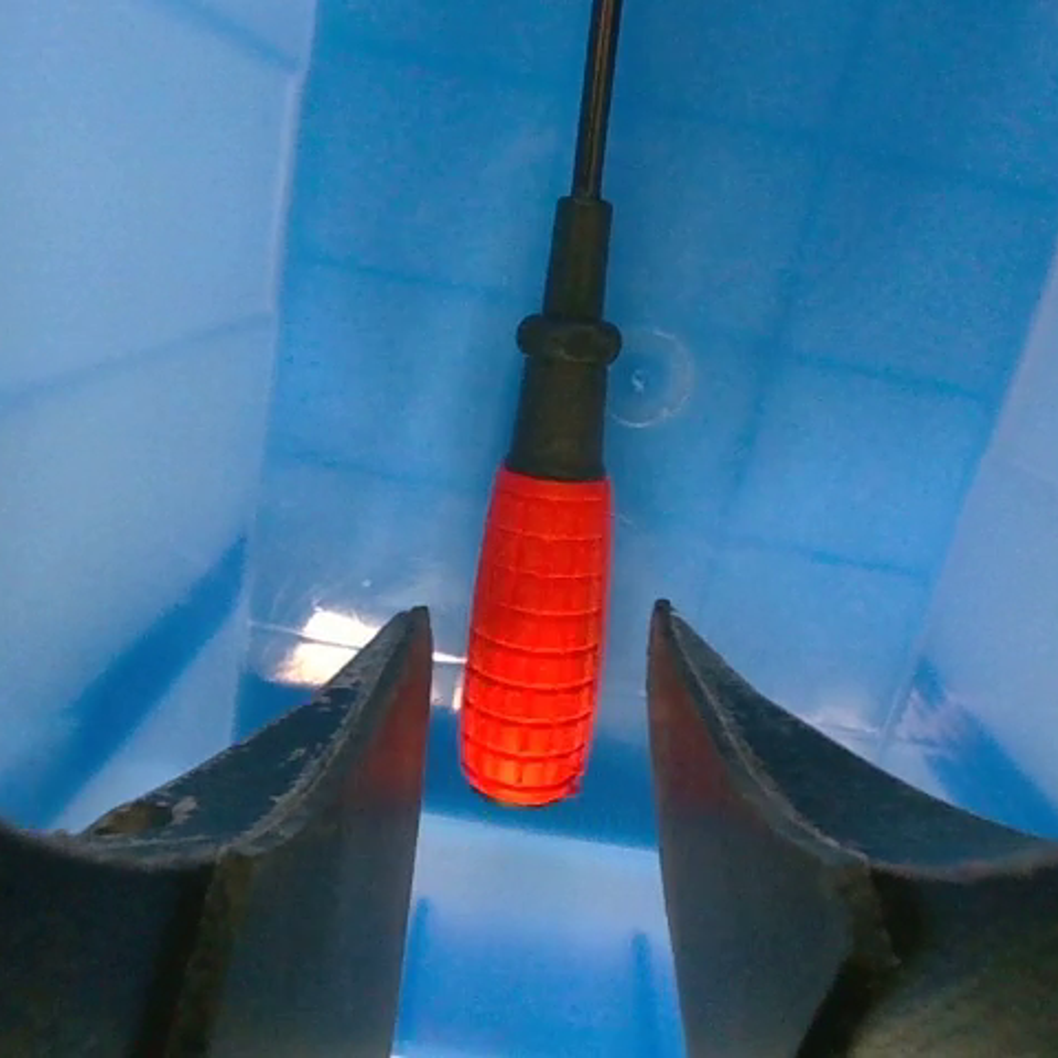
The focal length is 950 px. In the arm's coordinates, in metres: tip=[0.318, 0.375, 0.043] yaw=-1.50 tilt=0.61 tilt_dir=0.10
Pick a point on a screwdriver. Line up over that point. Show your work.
Screwdriver: at (536, 618)
Where the gripper would land: (537, 637)
Error right in the image ≈ 0.000 m
Error up in the image ≈ 0.004 m
Image right, in the arm's axes = (cos(yaw), sin(yaw)) = (cos(-1.50), sin(-1.50)) = (0.071, -0.997)
Image up, in the arm's axes = (-sin(yaw), cos(yaw)) = (0.997, 0.071)
Move = error right × image right + error up × image up = 0.000 × (0.071, -0.997) + 0.004 × (0.997, 0.071) = (0.004, 0.000) m
New position = tip + move = (0.318, 0.375) + (0.004, 0.000) = (0.322, 0.375) m
Length of the move = √(0.004² + 0.000²) = 0.004 m
Already lined up (within 0.02 m)? 0.004 < 0.02, so yes
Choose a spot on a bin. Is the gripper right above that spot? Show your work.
Bin: at (76, 265)
Where the gripper would land: (537, 637)
Error right in the image ≈ -0.043 m
Error up in the image ≈ 0.056 m
Image right, in the arm's axes = (cos(yaw), sin(yaw)) = (cos(-1.50), sin(-1.50)) = (0.071, -0.997)
Image up, in the arm's axes = (-sin(yaw), cos(yaw)) = (0.997, 0.071)
Move = error right × image right + error up × image up = -0.043 × (0.071, -0.997) + 0.056 × (0.997, 0.071) = (0.053, 0.047) m
New position = tip + move = (0.318, 0.375) + (0.053, 0.047) = (0.371, 0.422) m
Length of the move = √(0.053² + 0.047²) = 0.071 m
Lined up (within 0.02 m)? 0.071 ≥ 0.02, so no
